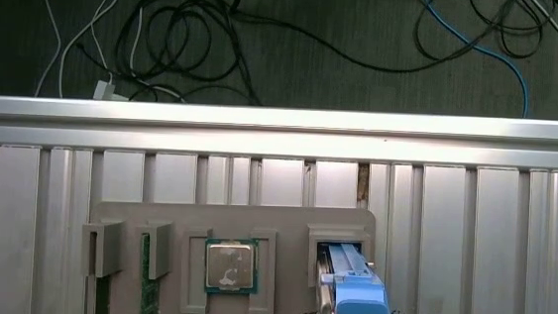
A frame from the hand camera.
**Grasp planning: width of the processor chip at (x=231, y=272)?**
Roughly 3.4 cm.

**What is the depth value of the processor chip at (x=231, y=272)?**
Roughly 26.9 cm.

